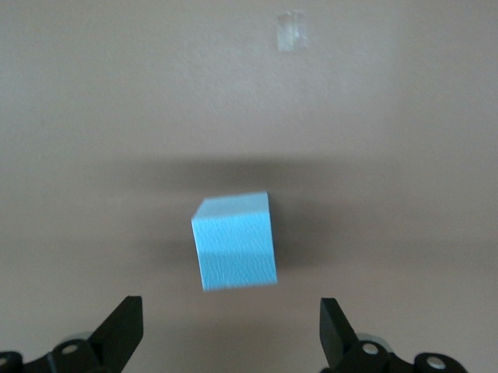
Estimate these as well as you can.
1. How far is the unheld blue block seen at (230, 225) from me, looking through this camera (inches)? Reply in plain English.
The depth of the unheld blue block seen at (230, 225) is 8.9 inches.
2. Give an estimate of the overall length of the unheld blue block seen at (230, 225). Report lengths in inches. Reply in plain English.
The estimate for the length of the unheld blue block seen at (230, 225) is 3.3 inches.
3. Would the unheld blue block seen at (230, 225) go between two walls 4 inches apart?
yes
